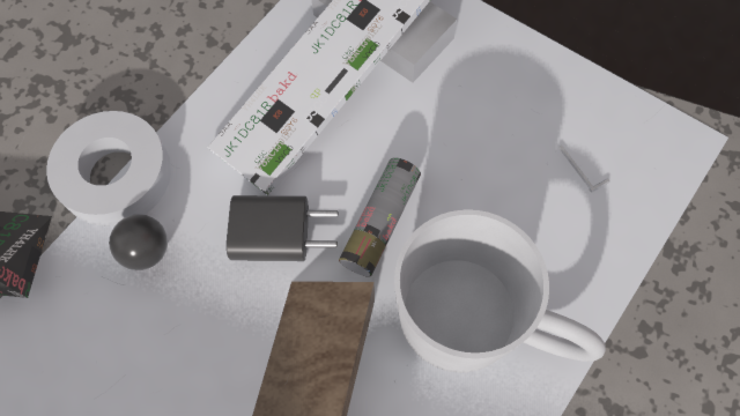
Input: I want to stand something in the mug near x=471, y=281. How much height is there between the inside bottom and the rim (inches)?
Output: approximately 2.4 in
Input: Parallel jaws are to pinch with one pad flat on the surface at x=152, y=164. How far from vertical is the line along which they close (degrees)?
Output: approximately 0°
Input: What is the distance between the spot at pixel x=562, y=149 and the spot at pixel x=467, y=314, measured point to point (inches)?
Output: approximately 4.8 in
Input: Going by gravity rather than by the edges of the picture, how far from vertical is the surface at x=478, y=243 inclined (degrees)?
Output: approximately 4°
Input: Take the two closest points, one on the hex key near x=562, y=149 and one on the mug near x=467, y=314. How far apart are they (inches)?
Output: approximately 3.1 in
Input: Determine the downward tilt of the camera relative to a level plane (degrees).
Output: approximately 68°
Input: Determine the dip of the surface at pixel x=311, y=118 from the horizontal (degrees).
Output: approximately 10°
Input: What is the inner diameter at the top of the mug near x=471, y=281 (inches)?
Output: approximately 2.7 in
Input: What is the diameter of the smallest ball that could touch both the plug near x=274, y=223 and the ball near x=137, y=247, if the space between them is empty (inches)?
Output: approximately 1.4 in
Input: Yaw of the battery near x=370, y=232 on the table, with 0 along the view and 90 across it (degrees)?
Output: approximately 27°
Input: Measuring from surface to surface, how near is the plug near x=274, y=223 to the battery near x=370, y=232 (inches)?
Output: approximately 0.2 in
